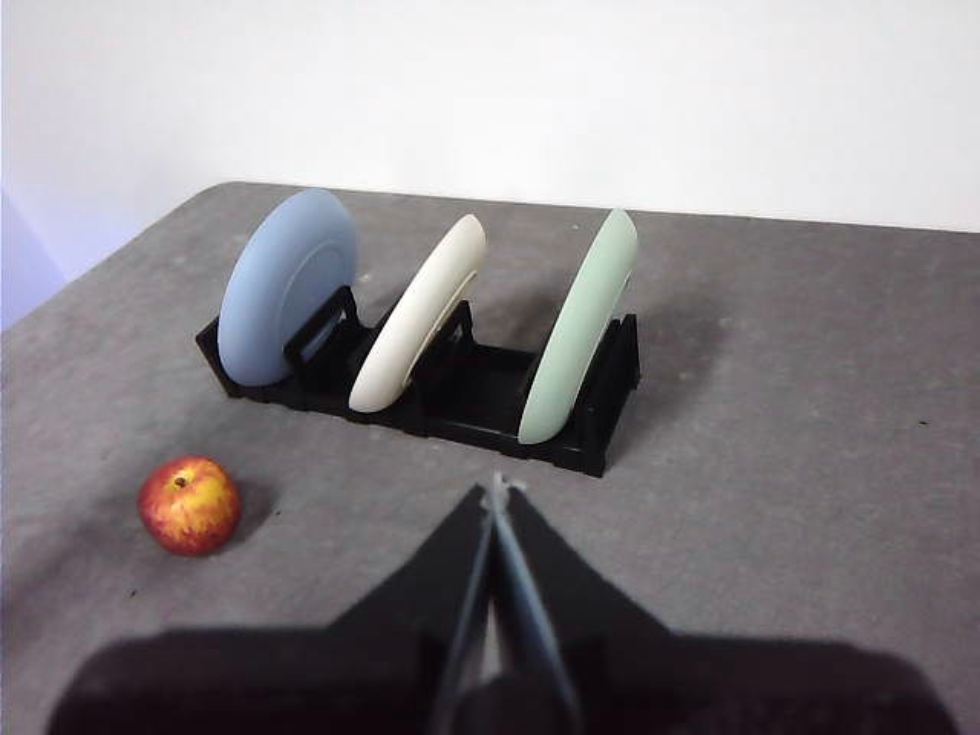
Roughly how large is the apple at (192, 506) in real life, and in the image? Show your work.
Real size ≈ 8.0 cm
Opposite edges: (155, 469), (226, 541)
Apparent size = √((226 - 155)² + (541 - 469)²) = 101 px
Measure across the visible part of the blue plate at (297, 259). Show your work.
Real size ≈ 17.8 cm
Opposite edges: (225, 369), (339, 204)
Apparent size = √((339 - 225)² + (369 - 204)²) = 201 px
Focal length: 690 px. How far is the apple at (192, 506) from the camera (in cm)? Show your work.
Distance = focal length · real size / apparent size = 690 · 8.0 / 101 = 54.7 cm
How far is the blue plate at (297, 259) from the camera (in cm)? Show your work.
Distance = focal length · real size / apparent size = 690 · 17.8 / 201 = 61.1 cm
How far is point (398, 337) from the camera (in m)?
0.51
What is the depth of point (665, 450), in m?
0.56
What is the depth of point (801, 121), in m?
0.70
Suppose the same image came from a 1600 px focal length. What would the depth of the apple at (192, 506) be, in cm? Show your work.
Distance = focal length · real size / apparent size = 1600 · 8.0 / 101 = 126.7 cm
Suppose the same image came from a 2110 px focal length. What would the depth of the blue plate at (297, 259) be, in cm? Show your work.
Distance = focal length · real size / apparent size = 2110 · 17.8 / 201 = 186.9 cm
